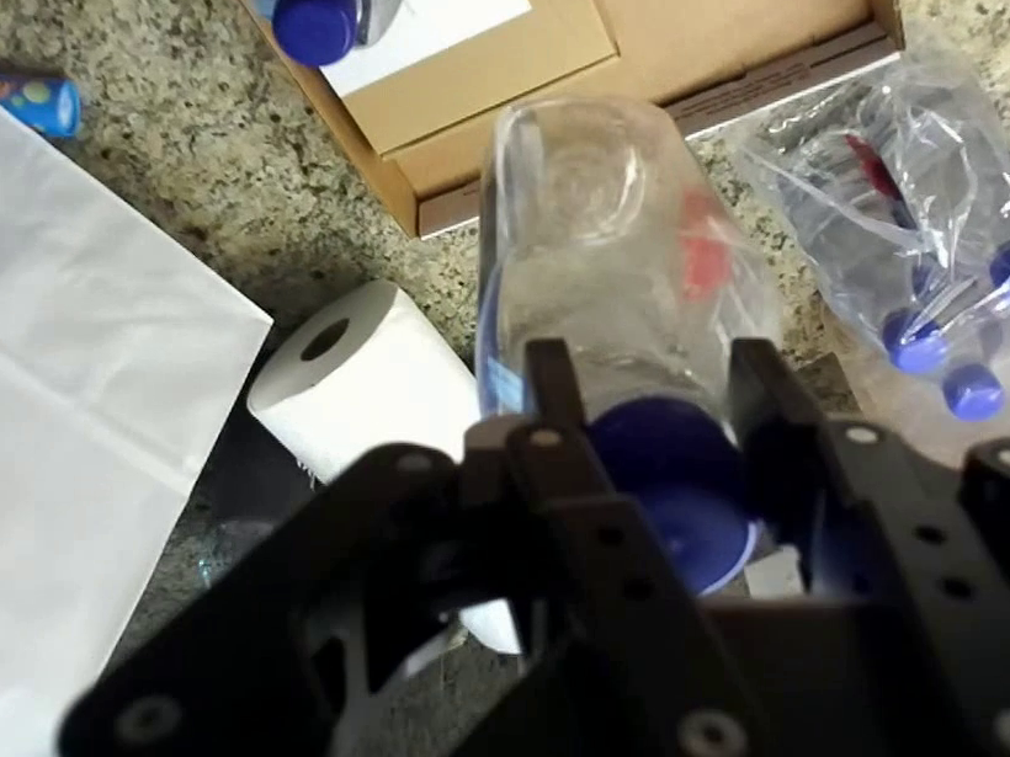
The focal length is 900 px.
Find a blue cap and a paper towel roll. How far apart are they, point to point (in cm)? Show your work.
Blue cap: pixel (315, 4), depth ≈ 31.7 cm
Paper towel roll: pixel (365, 385), depth ≈ 59.9 cm
Difference in the image plane ≈ 15.8 cm
Depth difference = 59.9 − 31.7 = 28.2 cm
Straight-line distance = √(difference in the image plane² + depth difference²) = √(15.8² + 28.2²) = 32.3 cm
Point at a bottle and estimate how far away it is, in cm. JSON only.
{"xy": [621, 262], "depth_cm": 18.9}
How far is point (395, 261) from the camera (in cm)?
67.2
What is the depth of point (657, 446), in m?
0.15
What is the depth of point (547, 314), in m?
0.18
